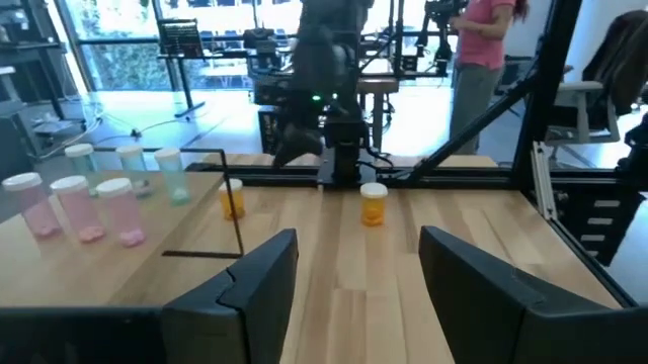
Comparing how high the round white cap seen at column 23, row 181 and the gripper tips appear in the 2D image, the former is higher.
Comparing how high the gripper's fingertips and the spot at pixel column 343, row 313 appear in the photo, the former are higher.
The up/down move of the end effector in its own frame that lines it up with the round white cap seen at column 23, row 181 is 44 mm down.
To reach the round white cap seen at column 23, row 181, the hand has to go left.
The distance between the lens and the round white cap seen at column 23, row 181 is 299 mm.
